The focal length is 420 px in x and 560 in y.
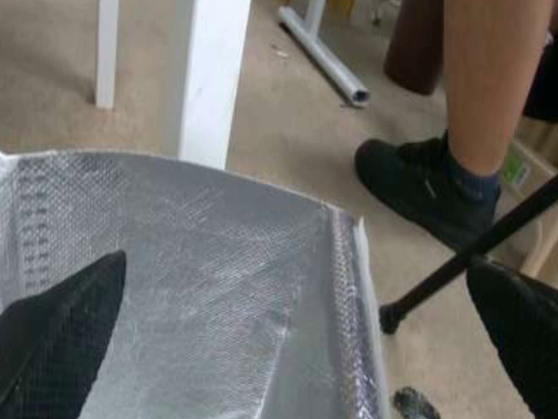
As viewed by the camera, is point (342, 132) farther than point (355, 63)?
No

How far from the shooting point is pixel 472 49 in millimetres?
653

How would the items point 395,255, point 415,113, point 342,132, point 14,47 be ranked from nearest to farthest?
point 395,255
point 14,47
point 342,132
point 415,113

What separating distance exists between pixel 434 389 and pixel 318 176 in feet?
1.219

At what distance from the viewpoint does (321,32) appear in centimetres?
151.8

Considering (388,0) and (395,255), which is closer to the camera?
(395,255)

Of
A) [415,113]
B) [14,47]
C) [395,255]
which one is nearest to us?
[395,255]

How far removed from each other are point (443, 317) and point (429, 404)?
0.145 meters

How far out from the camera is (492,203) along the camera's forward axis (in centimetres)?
73.4

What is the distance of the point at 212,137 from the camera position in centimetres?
21.1

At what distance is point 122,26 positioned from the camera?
1024mm

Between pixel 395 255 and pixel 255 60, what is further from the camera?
pixel 255 60

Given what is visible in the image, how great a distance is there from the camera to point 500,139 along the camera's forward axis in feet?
2.271

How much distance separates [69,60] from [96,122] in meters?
0.210

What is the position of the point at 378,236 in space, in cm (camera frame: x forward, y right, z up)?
(69.6, 16.5, -3.5)

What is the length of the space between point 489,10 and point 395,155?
25.5 centimetres

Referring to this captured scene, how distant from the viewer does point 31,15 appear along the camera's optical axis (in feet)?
2.996

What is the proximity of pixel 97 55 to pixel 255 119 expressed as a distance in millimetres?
311

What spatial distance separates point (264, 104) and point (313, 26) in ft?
1.506

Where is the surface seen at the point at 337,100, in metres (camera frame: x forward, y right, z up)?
(1.093, 0.148, 0.207)

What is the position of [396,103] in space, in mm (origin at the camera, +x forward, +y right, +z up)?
(1256, 345, 229)

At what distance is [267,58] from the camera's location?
114.3cm

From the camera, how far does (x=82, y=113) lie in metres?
0.699
